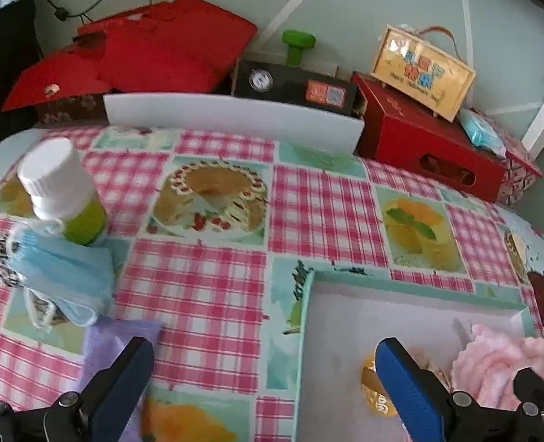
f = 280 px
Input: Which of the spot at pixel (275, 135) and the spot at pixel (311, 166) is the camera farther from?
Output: The spot at pixel (275, 135)
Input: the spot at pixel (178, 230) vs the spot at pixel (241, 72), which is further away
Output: The spot at pixel (241, 72)
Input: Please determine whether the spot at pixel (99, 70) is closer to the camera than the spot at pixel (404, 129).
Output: Yes
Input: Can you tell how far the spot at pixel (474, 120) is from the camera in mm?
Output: 468 mm
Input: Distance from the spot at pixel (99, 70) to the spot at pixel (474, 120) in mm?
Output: 717 mm
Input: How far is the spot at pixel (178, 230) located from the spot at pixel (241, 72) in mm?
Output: 241 mm
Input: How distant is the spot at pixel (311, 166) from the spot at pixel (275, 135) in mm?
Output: 98 mm
